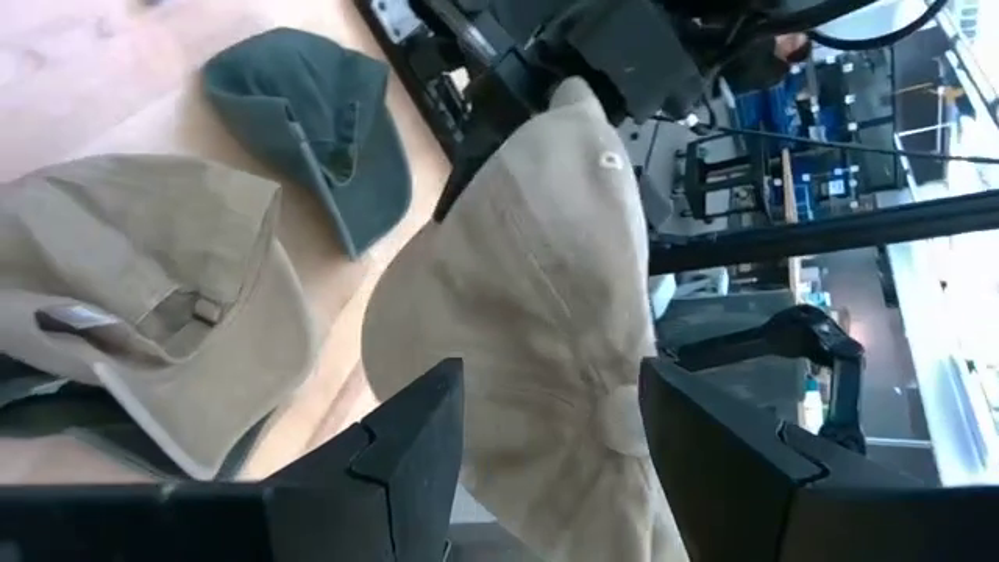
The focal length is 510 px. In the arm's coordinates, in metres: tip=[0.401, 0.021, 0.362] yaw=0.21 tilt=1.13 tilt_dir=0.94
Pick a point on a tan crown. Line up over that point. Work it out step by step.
Tan crown: at (545, 297)
Spot straight below the gripper: (31, 413)
Offset right in the image ≈ 0.033 m
Offset up in the image ≈ 0.028 m
Image right, in the arm's axes = (cos(yaw), sin(yaw)) = (cos(0.21), sin(0.21)) = (0.978, 0.208)
Image up, in the arm's axes = (-sin(yaw), cos(yaw)) = (-0.208, 0.978)
Move = offset right · image right + offset up · image up = 0.033 · (0.978, 0.208) + 0.028 · (-0.208, 0.978) = (0.026, 0.034) m
New position = tip + move = (0.401, 0.021) + (0.026, 0.034) = (0.427, 0.055) m
Distance to move = √(0.026² + 0.034²) = 0.043 m
Already lined up (within 0.02 m)? 0.043 ≥ 0.02, so no
